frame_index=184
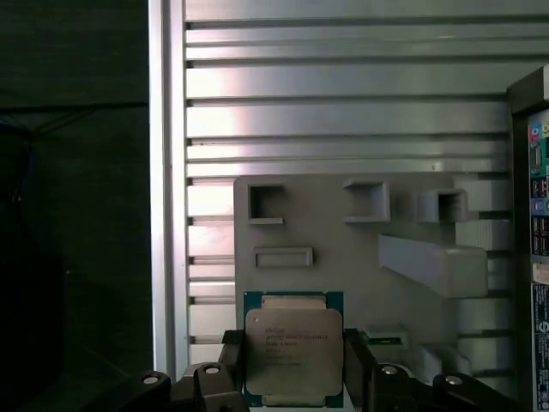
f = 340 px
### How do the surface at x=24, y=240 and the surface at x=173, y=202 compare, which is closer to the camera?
The surface at x=173, y=202 is the nearer one.

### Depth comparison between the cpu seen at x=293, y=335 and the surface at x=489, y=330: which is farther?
The surface at x=489, y=330 is more distant.

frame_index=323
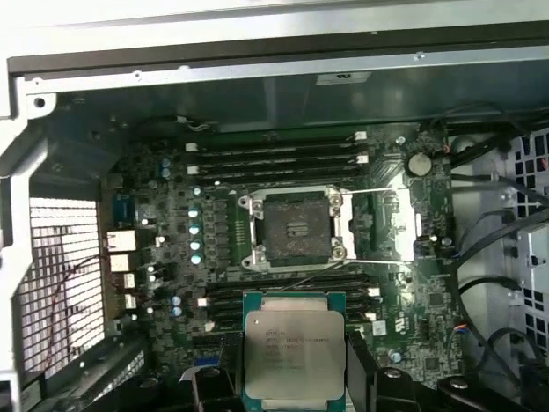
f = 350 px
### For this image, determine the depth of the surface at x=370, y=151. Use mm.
315 mm.

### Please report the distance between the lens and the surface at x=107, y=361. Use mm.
About 257 mm.

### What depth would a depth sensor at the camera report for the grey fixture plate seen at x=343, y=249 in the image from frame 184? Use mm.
It's about 335 mm away.

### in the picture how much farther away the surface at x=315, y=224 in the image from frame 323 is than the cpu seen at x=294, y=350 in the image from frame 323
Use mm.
165 mm.

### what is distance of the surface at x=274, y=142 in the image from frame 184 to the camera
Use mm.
I'd say 344 mm.

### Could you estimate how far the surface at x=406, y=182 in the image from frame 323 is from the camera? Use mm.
About 316 mm.

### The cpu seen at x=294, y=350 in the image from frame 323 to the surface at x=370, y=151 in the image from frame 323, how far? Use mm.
My estimate is 214 mm.

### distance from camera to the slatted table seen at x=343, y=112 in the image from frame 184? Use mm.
Estimated at 343 mm.

